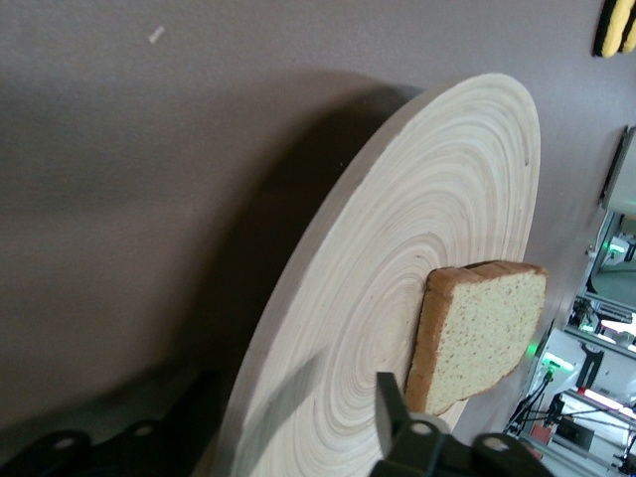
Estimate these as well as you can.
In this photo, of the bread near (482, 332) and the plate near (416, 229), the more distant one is the bread.
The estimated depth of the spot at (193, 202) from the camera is 12.2 centimetres.
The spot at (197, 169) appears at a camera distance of 11.9 centimetres.
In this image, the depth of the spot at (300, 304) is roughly 10.9 centimetres.
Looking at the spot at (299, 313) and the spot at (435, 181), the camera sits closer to the spot at (299, 313).
